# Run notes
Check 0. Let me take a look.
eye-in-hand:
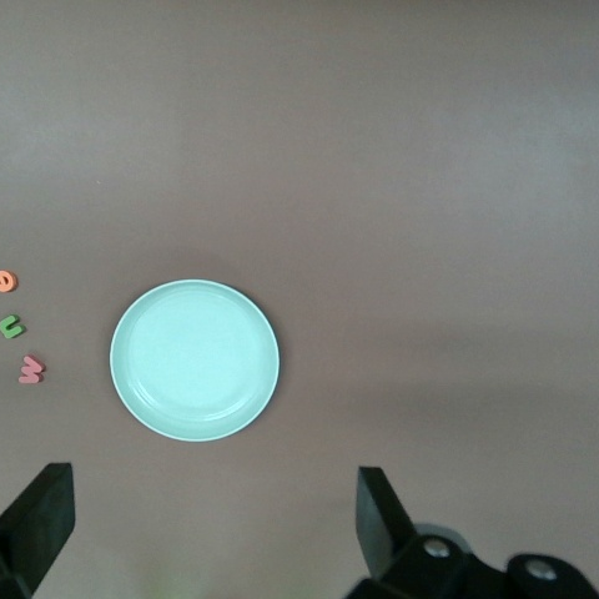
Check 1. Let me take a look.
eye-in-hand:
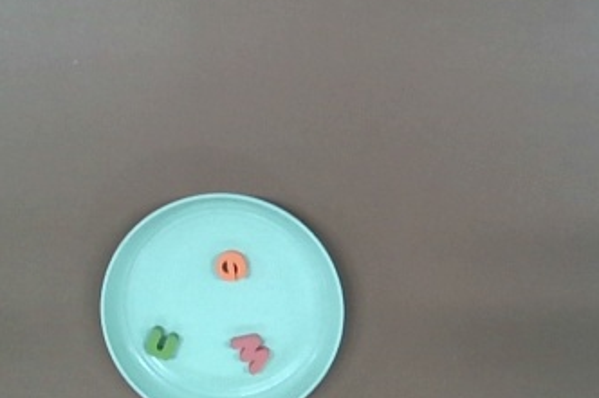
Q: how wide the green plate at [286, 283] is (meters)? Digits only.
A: 0.20
